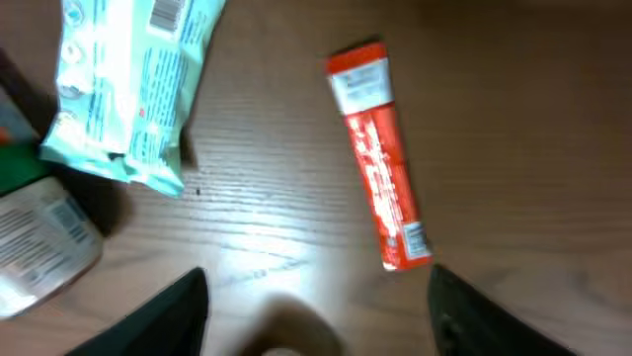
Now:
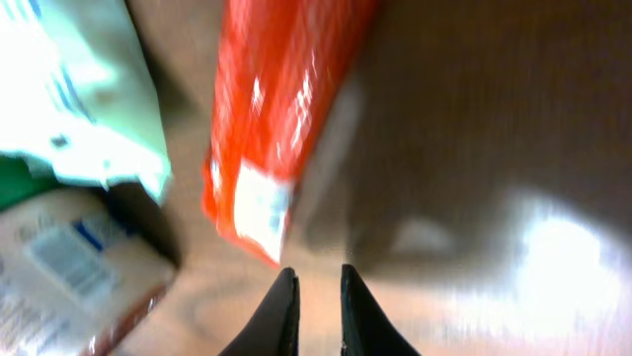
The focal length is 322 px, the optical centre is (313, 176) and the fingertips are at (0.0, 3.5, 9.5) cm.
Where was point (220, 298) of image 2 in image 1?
[124, 266]
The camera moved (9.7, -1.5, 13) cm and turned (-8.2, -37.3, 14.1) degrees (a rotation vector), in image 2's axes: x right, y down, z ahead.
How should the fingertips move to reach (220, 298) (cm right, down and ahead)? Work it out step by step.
Same point in image 1: (124, 266)
Lens distortion: small
With the camera's turn undone = (124, 266) rotated by (8.2, 37.3, -14.1) degrees = (370, 222)
Disparity in x = 370 - 220 = 150 px
Pixels from centre = 370 - 313 = 57 px
Depth = (focal length × move right - pixels from centre × move ahead) / disparity = (322 × 9.7 - 57 × 13) / 150 = (3123.4 - 741) / 150 = 2382.4 / 150 = 15.9 cm
Right of the camera = (x - centre x) × depth / focal length = (220 - 313) × 15.9 / 322 = -4.6 cm
Down from the camera = (y - centre y) × depth / focal length = (298 - 176) × 15.9 / 322 = 6.0 cm
Offset = (right, down, depth) - fingertips = (-4.6, 6.0, 15.9) - (0.0, 3.5, 9.5) = (-4.6, 2.5, 6.4) cm
Is that point where the fingertips would close? no
